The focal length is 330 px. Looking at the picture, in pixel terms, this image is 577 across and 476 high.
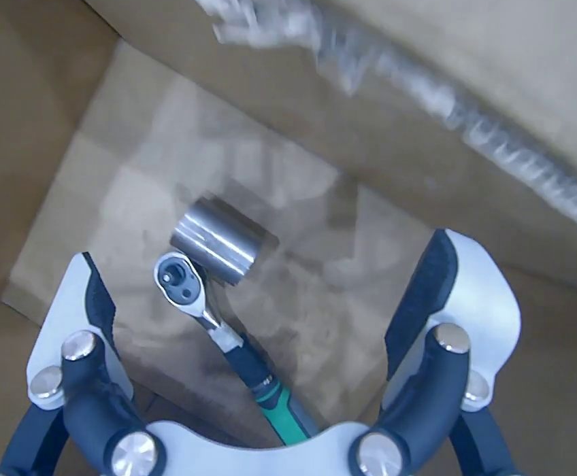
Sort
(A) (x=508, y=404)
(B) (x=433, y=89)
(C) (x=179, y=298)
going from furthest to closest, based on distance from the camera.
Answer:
(C) (x=179, y=298) → (A) (x=508, y=404) → (B) (x=433, y=89)

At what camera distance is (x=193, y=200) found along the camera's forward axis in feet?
0.738

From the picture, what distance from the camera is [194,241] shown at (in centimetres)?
19.9

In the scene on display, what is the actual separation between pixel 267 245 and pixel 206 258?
0.152 feet

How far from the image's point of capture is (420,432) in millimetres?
63

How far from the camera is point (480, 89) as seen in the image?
72 mm

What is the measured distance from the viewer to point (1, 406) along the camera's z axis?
176 mm

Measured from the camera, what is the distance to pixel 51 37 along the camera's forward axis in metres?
0.151

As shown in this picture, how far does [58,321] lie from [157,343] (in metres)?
0.169

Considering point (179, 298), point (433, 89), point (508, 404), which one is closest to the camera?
point (433, 89)

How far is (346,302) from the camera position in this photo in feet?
0.792

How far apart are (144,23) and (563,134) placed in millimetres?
166

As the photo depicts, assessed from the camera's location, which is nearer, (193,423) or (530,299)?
(530,299)

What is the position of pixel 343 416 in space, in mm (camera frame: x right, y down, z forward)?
(40, 138, 258)

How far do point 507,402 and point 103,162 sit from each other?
273 mm

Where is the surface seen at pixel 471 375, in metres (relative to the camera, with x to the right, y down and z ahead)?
(0.042, 0.032, 0.078)

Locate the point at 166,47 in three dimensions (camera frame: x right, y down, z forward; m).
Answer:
(-0.066, -0.099, 0.165)

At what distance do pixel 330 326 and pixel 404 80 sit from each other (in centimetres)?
19.7

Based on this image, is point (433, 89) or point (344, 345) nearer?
point (433, 89)

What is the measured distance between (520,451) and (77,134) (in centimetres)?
30.1

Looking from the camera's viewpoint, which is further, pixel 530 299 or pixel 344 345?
pixel 344 345

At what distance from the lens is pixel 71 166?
0.717 feet

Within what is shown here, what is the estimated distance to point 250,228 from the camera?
0.228m
